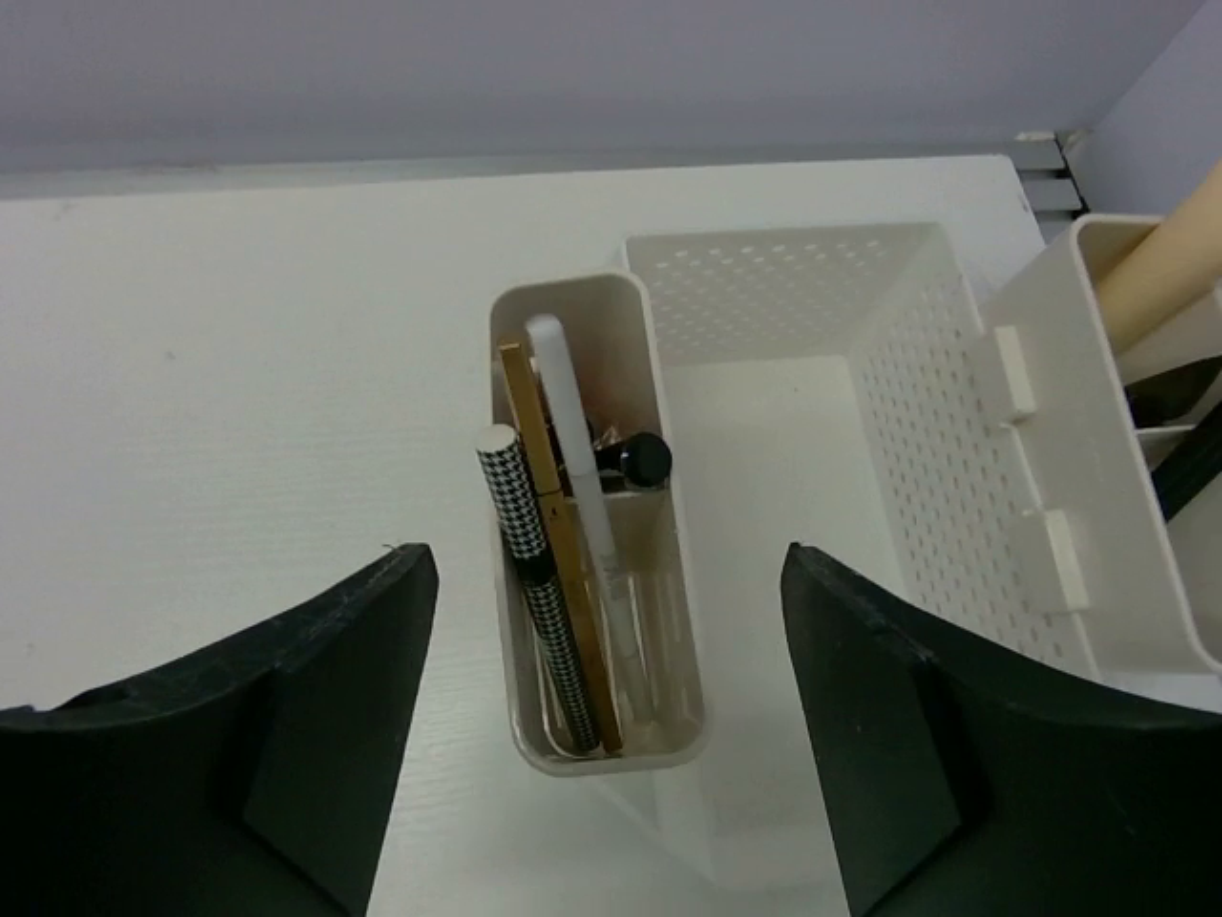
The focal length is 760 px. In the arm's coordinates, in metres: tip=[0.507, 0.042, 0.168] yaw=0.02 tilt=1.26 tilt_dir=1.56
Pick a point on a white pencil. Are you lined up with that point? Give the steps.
White pencil: at (577, 449)
Where the gripper would land if it went straight down: (593, 607)
Offset right in the image ~ -0.005 m
Offset up in the image ~ 0.028 m
Image right, in the arm's axes = (cos(yaw), sin(yaw)) = (cos(0.02), sin(0.02)) = (1.000, 0.020)
Image up, in the arm's axes = (-sin(yaw), cos(yaw)) = (-0.020, 1.000)
Move = offset right * image right + offset up * image up = -0.005 * (1.000, 0.020) + 0.028 * (-0.020, 1.000) = (-0.006, 0.028) m
Target = tip + move = (0.507, 0.042) + (-0.006, 0.028) = (0.501, 0.070) m
Length of the move = sqrt((-0.006)**2 + 0.028**2) = 0.029 m
Lined up (within 0.02 m)? 0.029 >= 0.02, so no
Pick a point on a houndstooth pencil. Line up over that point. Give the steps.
Houndstooth pencil: at (533, 583)
Where the gripper would land if it went straight down: (593, 607)
Offset right in the image ~ -0.015 m
Offset up in the image ~ 0.004 m
Image right, in the arm's axes = (cos(yaw), sin(yaw)) = (cos(0.02), sin(0.02)) = (1.000, 0.020)
Image up, in the arm's axes = (-sin(yaw), cos(yaw)) = (-0.020, 1.000)
Move = offset right * image right + offset up * image up = -0.015 * (1.000, 0.020) + 0.004 * (-0.020, 1.000) = (-0.015, 0.004) m
Target = tip + move = (0.507, 0.042) + (-0.015, 0.004) = (0.492, 0.046) m
Length of the move = sqrt((-0.015)**2 + 0.004**2) = 0.016 m
Lined up to begin with (within 0.02 m)? 0.016 < 0.02, so yes
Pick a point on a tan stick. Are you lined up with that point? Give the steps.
Tan stick: at (1156, 268)
Where the gripper would land if it went straight down: (593, 607)
Offset right in the image ~ 0.160 m
Offset up in the image ~ 0.093 m
Image right, in the arm's axes = (cos(yaw), sin(yaw)) = (cos(0.02), sin(0.02)) = (1.000, 0.020)
Image up, in the arm's axes = (-sin(yaw), cos(yaw)) = (-0.020, 1.000)
Move = offset right * image right + offset up * image up = 0.160 * (1.000, 0.020) + 0.093 * (-0.020, 1.000) = (0.158, 0.096) m
Target = tip + move = (0.507, 0.042) + (0.158, 0.096) = (0.665, 0.138) m
Length of the move = sqrt(0.158**2 + 0.096**2) = 0.185 m
Lined up (within 0.02 m)? 0.185 >= 0.02, so no
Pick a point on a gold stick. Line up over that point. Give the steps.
Gold stick: at (531, 430)
Where the gripper would land if it went straight down: (593, 607)
Offset right in the image ~ -0.015 m
Offset up in the image ~ 0.031 m
Image right, in the arm's axes = (cos(yaw), sin(yaw)) = (cos(0.02), sin(0.02)) = (1.000, 0.020)
Image up, in the arm's axes = (-sin(yaw), cos(yaw)) = (-0.020, 1.000)
Move = offset right * image right + offset up * image up = -0.015 * (1.000, 0.020) + 0.031 * (-0.020, 1.000) = (-0.016, 0.031) m
Target = tip + move = (0.507, 0.042) + (-0.016, 0.031) = (0.491, 0.073) m
Length of the move = sqrt((-0.016)**2 + 0.031**2) = 0.035 m
Lined up to begin with (within 0.02 m)? 0.035 >= 0.02, so no
